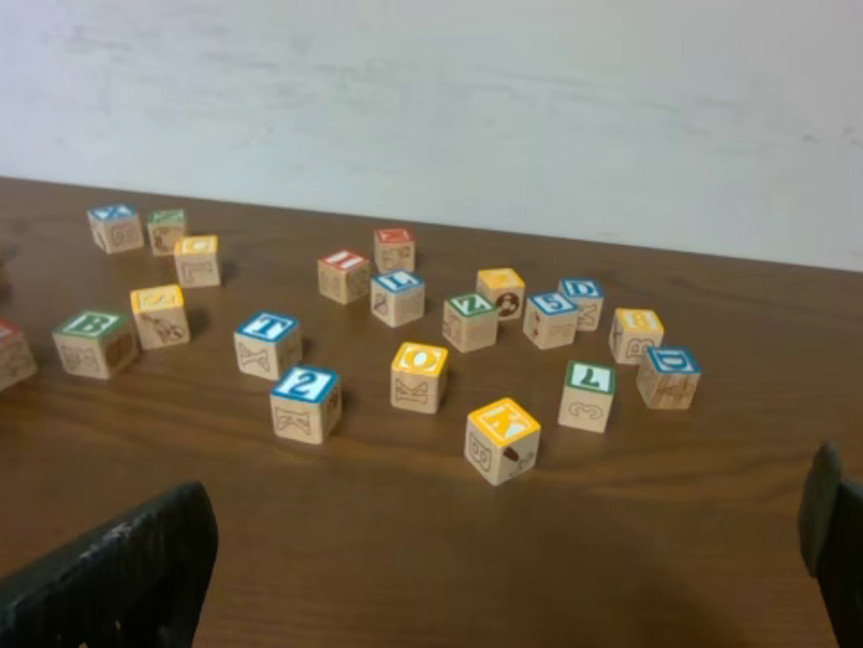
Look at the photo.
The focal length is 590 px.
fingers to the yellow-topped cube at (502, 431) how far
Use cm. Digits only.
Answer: 21.6
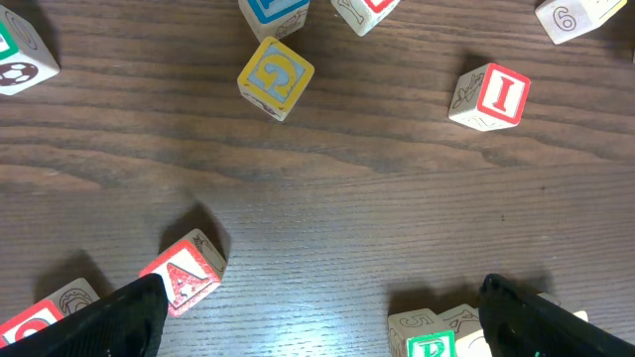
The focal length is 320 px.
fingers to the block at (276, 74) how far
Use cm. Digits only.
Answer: 11.5
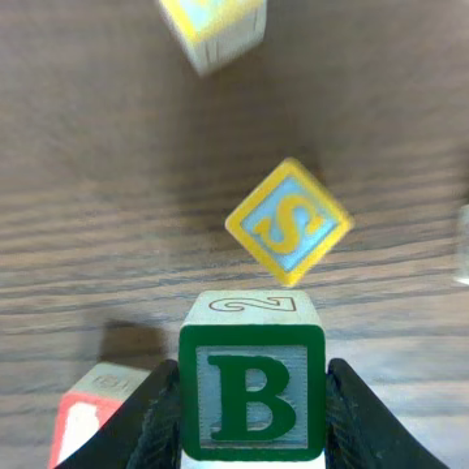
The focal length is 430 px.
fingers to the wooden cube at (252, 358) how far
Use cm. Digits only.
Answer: 1.6
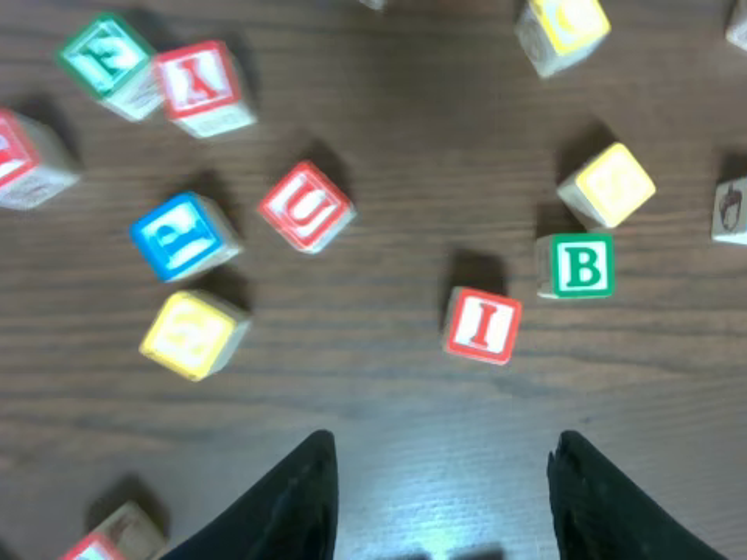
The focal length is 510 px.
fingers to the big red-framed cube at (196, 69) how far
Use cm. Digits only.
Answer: 20.8
